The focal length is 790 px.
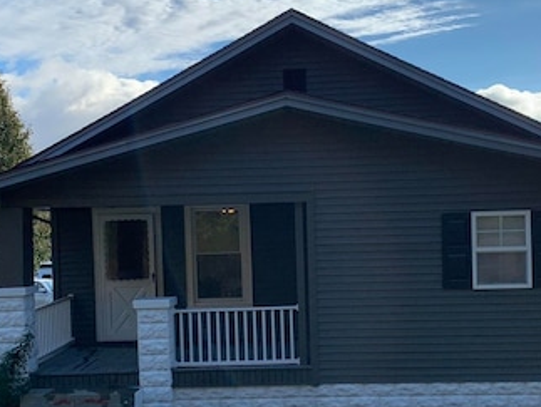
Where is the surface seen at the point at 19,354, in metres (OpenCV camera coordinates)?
(-3.10, 1.86, 9.70)

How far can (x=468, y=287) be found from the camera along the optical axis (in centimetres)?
958

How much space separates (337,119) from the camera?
9406 mm

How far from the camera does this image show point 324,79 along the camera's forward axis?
1169 cm

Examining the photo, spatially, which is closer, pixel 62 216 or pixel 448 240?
pixel 448 240

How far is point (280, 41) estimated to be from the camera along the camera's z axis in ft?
38.5

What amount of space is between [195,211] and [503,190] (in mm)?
4614

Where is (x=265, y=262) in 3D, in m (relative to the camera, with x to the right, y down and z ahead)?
(-0.08, 0.89, 11.93)

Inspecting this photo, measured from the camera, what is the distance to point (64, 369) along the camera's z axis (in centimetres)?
1016

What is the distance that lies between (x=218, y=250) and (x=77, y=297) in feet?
8.04

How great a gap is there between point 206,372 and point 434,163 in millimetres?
3814

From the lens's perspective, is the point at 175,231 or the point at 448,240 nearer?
the point at 448,240

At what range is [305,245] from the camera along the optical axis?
32.6 feet

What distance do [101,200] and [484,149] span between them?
4628 millimetres

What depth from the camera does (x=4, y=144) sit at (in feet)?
72.4

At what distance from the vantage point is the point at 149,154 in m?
9.67

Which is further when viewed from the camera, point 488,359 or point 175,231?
point 175,231

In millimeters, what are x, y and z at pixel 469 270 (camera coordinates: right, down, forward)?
(2431, 818, 9569)

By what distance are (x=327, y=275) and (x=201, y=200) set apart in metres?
1.80

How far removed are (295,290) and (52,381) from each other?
12.6 ft

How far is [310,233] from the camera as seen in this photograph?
9.75 m
